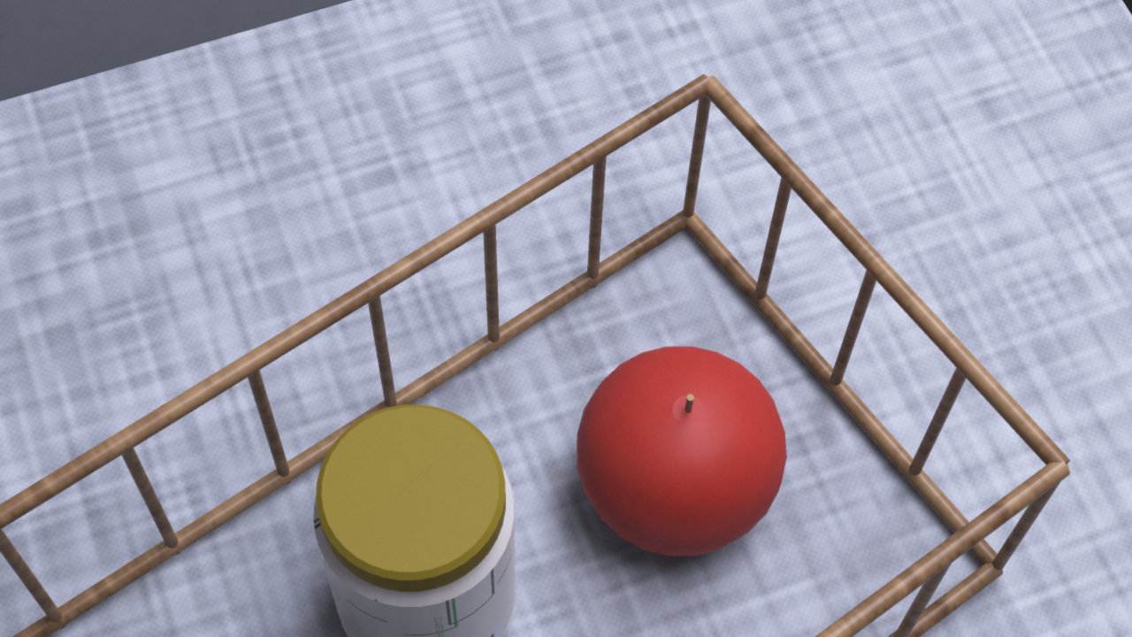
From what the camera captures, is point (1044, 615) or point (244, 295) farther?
point (244, 295)

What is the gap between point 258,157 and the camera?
76.7cm

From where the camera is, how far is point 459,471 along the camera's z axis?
58.9 cm

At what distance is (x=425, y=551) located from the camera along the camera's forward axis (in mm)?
576

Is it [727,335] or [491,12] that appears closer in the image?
[727,335]

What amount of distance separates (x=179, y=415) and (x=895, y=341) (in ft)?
0.954

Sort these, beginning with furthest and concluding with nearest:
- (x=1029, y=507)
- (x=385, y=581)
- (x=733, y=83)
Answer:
(x=733, y=83), (x=1029, y=507), (x=385, y=581)

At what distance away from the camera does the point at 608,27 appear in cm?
80.1

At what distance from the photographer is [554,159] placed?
0.769 meters

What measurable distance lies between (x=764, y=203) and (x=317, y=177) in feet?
0.612

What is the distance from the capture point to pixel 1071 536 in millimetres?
694

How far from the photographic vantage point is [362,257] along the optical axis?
745 millimetres

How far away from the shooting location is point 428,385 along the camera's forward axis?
711 mm

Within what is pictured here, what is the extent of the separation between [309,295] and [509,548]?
0.176 m

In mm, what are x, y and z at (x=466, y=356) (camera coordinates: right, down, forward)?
(-39, 15, 716)

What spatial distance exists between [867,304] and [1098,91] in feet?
0.670

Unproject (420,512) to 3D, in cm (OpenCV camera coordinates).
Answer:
(-4.6, 6.2, 58.3)
